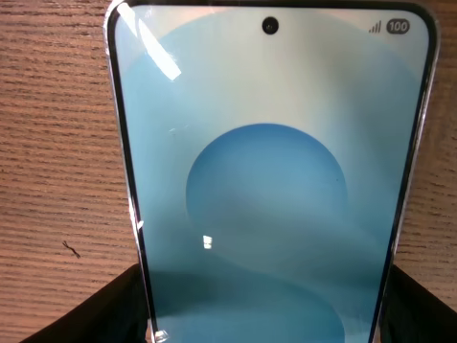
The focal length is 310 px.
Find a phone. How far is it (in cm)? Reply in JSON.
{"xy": [272, 88], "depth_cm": 6.7}
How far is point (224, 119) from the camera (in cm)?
7.0
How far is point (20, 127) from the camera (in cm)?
8.1
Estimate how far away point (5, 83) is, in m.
0.077
